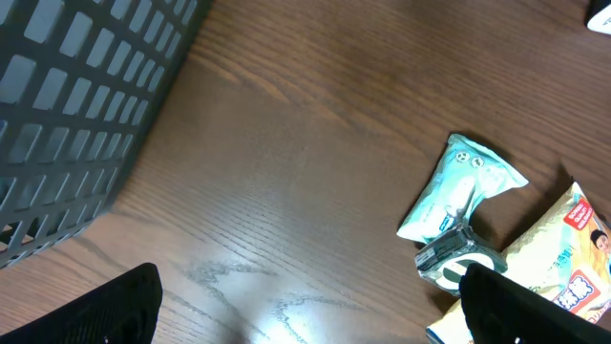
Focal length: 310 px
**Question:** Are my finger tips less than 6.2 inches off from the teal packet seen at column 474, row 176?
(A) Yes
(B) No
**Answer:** B

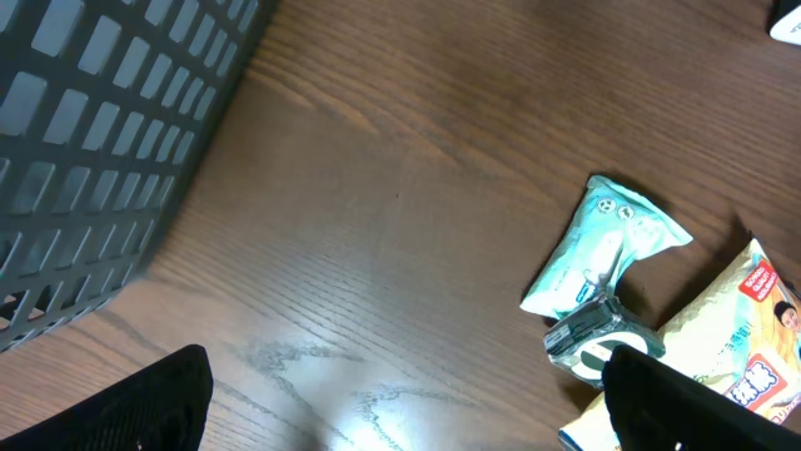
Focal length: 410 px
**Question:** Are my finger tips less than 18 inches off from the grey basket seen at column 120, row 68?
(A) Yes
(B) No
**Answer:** A

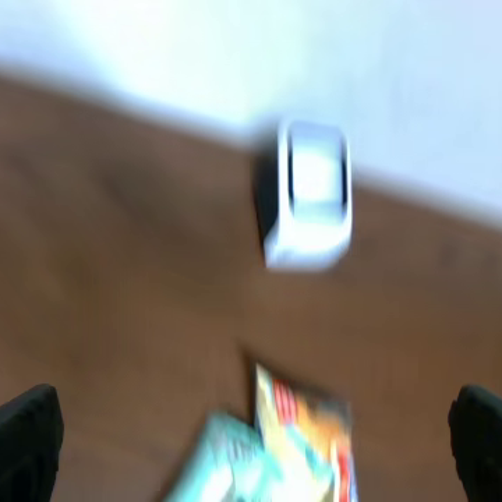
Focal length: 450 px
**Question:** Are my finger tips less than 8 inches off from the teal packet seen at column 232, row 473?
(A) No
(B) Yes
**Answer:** A

